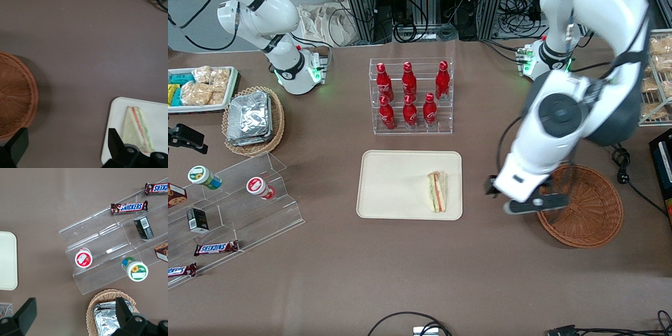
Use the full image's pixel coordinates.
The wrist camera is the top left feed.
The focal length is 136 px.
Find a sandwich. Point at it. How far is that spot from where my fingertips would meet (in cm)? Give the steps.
Where the fingertips would meet: at (69, 129), depth: about 16.3 cm
Sandwich: at (138, 129), depth: about 47.6 cm
Ahead = object depth - fingertip depth = 47.6 - 16.3 = 31.3 cm
Right of the fingertips: about 21.9 cm
Down from the fingertips: about 10.3 cm
Straight-line distance = sqrt(ahead^2 + right^2 + down^2) = sqrt(31.3^2 + 21.9^2 + 10.3^2) = 39.6 cm
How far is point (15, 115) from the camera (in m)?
0.47
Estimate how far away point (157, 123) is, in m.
0.47
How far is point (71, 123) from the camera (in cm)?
48.4
